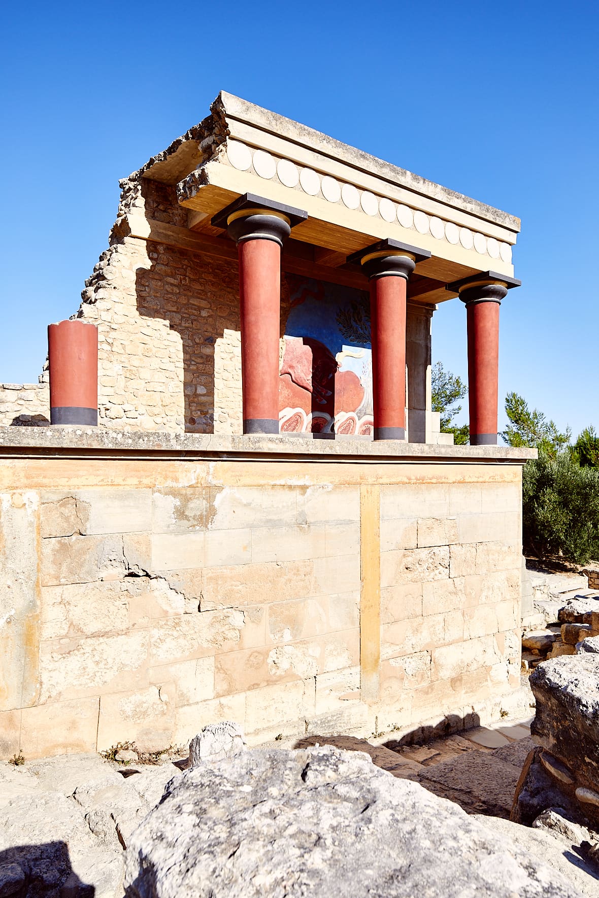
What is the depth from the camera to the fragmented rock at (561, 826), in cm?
265.0
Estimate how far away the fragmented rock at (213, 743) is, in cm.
282.2
